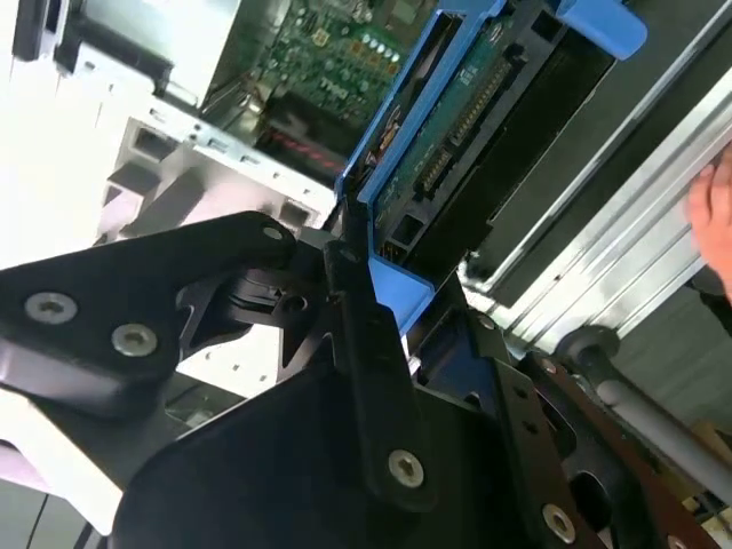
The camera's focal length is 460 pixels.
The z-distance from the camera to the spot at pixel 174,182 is 458 mm.
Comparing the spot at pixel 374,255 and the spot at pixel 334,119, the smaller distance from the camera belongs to the spot at pixel 374,255.
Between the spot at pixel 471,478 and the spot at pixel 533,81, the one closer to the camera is the spot at pixel 471,478.
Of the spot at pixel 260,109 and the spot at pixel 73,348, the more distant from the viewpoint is the spot at pixel 260,109.
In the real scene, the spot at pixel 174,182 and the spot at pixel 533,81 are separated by 424 mm, point to point.
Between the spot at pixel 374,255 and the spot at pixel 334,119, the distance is 278 mm.
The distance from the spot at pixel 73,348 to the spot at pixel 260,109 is 321 mm.
